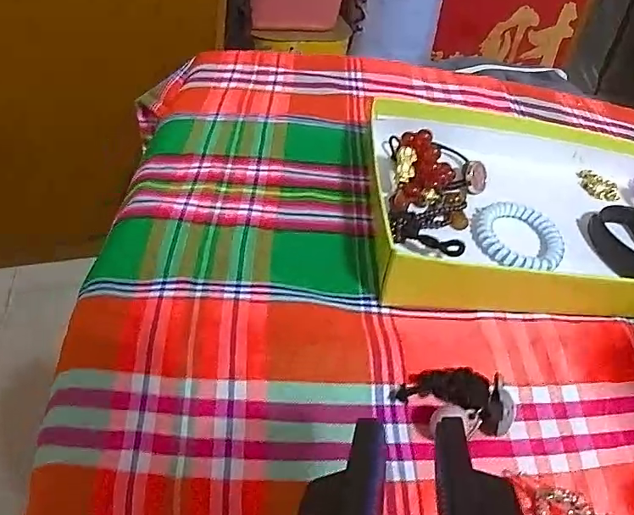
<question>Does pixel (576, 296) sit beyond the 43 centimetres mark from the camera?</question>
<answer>No.</answer>
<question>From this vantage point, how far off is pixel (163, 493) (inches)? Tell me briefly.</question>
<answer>Seen from the camera, pixel (163, 493) lies at a depth of 6.7 inches.</answer>
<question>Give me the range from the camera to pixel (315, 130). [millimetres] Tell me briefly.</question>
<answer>From the lens, pixel (315, 130) is about 350 millimetres away.</answer>
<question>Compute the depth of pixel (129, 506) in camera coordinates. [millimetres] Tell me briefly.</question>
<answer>From where the picture was taken, pixel (129, 506) is about 166 millimetres away.</answer>
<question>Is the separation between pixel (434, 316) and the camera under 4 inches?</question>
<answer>No.</answer>
